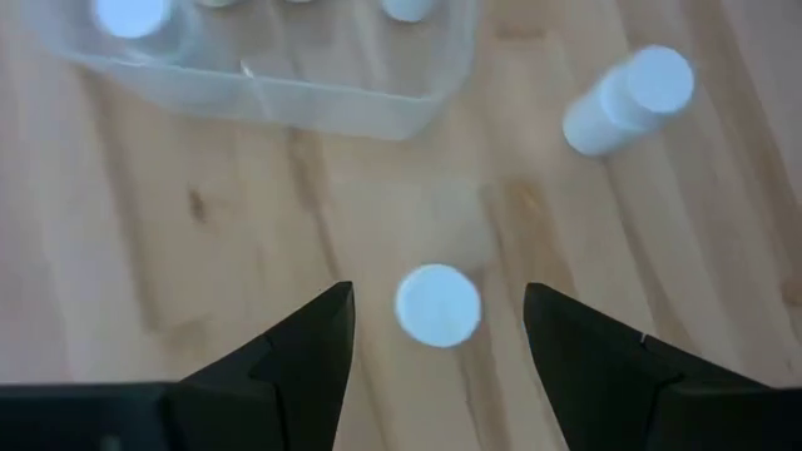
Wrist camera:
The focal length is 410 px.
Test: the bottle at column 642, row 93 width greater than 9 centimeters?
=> Nope
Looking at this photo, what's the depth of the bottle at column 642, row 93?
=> It's 22.0 centimeters away.
